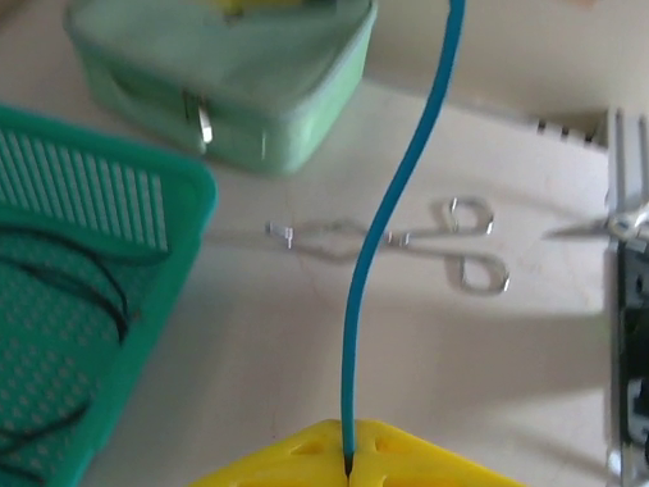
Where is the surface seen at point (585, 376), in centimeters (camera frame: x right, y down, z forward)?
(22.8, 11.6, 42.6)

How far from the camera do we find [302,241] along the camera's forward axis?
0.470 metres

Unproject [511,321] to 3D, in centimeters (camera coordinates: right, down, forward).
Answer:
(16.9, 7.0, 44.8)

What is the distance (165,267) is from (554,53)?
20.17 inches

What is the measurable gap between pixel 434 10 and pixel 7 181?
478 mm

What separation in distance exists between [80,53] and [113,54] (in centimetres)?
5.1

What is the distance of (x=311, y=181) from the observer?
510 mm

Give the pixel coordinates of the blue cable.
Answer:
[375,246]

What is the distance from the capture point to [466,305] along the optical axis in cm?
45.1

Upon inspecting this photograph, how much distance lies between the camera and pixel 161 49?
46.1 cm

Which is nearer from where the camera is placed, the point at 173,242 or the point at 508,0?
the point at 173,242

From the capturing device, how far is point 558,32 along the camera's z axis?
56.6 centimetres

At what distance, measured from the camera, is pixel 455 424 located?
393 mm

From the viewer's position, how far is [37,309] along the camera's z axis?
16.09 inches

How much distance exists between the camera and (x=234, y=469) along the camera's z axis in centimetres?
7.4

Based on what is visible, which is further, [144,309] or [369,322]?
[369,322]

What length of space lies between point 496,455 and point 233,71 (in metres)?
0.392

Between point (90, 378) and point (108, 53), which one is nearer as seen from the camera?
point (90, 378)
